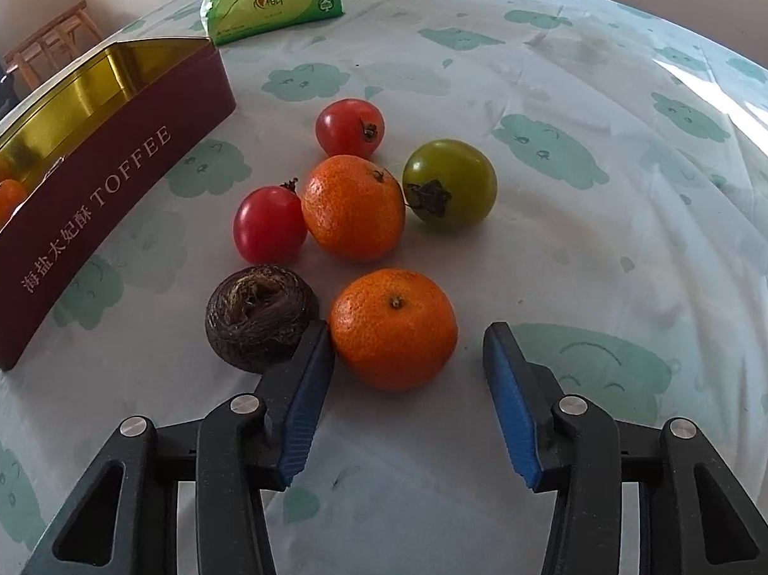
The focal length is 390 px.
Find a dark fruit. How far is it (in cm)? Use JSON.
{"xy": [260, 313], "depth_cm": 10.0}
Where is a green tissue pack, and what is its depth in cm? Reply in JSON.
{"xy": [239, 9], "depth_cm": 24.5}
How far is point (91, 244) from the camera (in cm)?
12.2
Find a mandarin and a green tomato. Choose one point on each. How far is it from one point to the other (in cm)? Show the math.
Mandarin: pixel (393, 324), depth ~ 9.3 cm
Green tomato: pixel (449, 182), depth ~ 12.0 cm
Gap across the image ~ 4.1 cm
Depth gap = 12.0 - 9.3 = 2.7 cm
Total distance = sqrt(gap across the image**2 + depth gap**2) = sqrt(4.1**2 + 2.7**2) = 4.9 cm
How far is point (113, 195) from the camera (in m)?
0.13
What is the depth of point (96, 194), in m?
0.12
